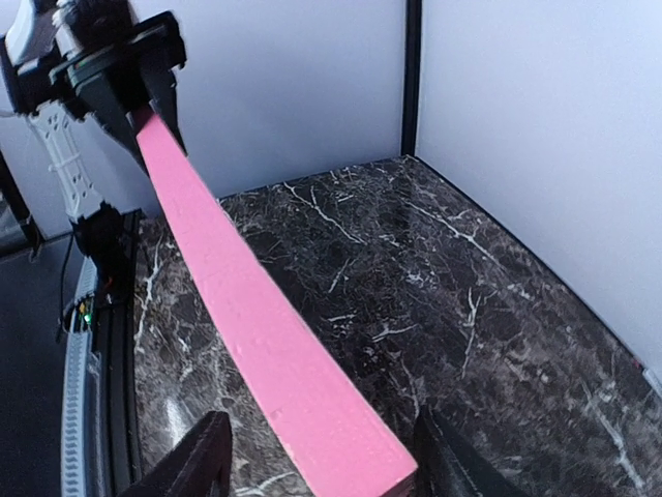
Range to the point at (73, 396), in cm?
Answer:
approx. 40.2 centimeters
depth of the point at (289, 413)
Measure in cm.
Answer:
approx. 7.7 centimeters
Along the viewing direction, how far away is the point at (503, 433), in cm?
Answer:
approx. 35.4 centimeters
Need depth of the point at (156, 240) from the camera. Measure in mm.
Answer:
approx. 675 millimeters
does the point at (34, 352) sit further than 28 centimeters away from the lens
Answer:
yes
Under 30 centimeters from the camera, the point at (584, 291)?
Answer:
no
